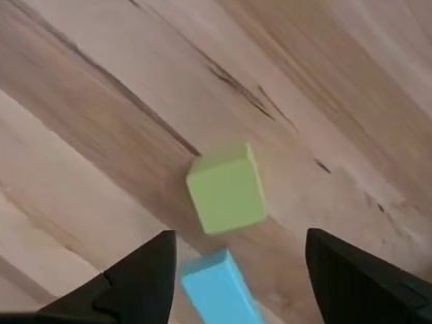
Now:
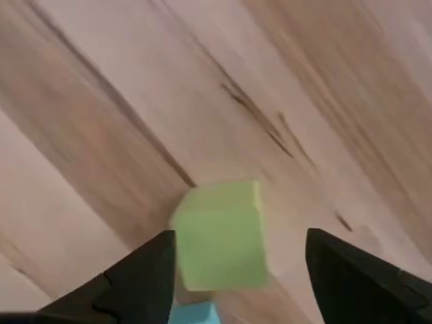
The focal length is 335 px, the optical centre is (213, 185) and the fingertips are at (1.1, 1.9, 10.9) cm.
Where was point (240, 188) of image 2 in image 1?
[236, 151]
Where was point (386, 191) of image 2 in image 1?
[353, 136]
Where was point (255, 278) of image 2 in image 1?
[258, 219]
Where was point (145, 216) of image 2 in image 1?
[163, 186]
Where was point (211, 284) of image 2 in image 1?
[225, 227]
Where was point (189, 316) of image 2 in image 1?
[208, 261]
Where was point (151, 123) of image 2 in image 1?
[157, 109]
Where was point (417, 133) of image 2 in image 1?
[369, 85]
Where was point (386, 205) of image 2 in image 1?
[354, 147]
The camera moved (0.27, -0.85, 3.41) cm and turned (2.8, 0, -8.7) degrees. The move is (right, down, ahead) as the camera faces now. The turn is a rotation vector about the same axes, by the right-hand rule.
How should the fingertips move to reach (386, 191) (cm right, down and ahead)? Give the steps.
In image 1: (353, 136)
Lens distortion: small
Without the rotation = (353, 136) rotated by (-2.8, 0, 8.7) degrees = (357, 174)
Shift in x = 357 - 386 = -29 px
Pixels from centre = 357 - 213 = 144 px
Depth = (focal length × move right - pixels from centre × move ahead) / shift = (335 × 0.27 - 144 × 3.41) / (-29) = (90.45 - 491.04) / (-29) = -400.59 / (-29) = 13.8 cm
Right of the camera = (x - centre x) × depth / focal length = (386 - 213) × 13.8 / 335 = 7.1 cm
Down from the camera = (y - centre y) × depth / focal length = (191 - 185) × 13.8 / 335 = 0.2 cm
From the fingertips = (right, down, depth) - fingertips = (7.1, 0.2, 13.8) - (1.1, 1.9, 10.9) = (6.0, -1.7, 2.9) cm
Would closing now pinch that exact spot? no
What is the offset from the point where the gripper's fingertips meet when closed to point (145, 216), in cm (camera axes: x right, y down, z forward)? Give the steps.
In image 1: (163, 186)
Lens distortion: small
Without the rotation = (163, 186) rotated by (-2.8, 0, 8.7) degrees = (162, 195)
Shift in y = 195 - 216 = -21 px
Pixels from centre = 195 - 185 = 10 px
Depth = (focal length × move down - pixels from centre × move ahead) / shift = (335 × (-0.85) - 10 × 3.41) / (-21) = (-284.75 - 34.1) / (-21) = -318.85 / (-21) = 15.2 cm
Right of the camera = (x - centre x) × depth / focal length = (145 - 213) × 15.2 / 335 = -3.1 cm
Down from the camera = (y - centre y) × depth / focal length = (216 - 185) × 15.2 / 335 = 1.4 cm
From the fingertips = (right, down, depth) - fingertips = (-3.1, 1.4, 15.2) - (1.1, 1.9, 10.9) = (-4.2, -0.5, 4.3) cm
Would closing now pinch that exact spot? no
